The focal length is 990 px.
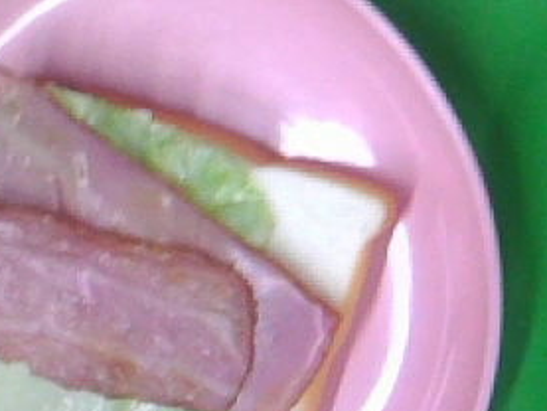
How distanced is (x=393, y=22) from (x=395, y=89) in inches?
1.08

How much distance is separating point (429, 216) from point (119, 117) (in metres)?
0.090

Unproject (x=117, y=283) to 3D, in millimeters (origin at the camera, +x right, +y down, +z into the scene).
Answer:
(-42, 21, 277)

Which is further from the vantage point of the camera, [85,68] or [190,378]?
[85,68]

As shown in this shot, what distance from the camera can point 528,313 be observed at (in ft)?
0.932

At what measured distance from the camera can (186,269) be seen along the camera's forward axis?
0.272 meters

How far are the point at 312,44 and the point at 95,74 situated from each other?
0.219ft

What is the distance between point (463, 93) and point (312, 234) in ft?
0.200

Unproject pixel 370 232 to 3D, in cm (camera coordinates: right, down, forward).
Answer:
(2.6, 0.7, 27.0)

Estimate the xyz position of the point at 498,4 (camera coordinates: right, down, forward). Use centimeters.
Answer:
(6.4, -5.8, 28.0)

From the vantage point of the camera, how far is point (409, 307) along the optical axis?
0.286m

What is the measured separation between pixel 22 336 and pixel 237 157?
0.078 metres

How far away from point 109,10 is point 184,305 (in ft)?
0.299

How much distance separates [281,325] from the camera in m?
0.269

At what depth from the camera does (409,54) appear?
0.252 m

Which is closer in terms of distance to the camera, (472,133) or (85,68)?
(472,133)

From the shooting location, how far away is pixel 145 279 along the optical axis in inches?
10.83

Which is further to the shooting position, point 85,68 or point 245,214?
point 85,68

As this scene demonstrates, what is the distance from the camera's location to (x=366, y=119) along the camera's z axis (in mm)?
283

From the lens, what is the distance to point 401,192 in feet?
0.931

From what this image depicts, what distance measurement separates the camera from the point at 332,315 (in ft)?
0.890
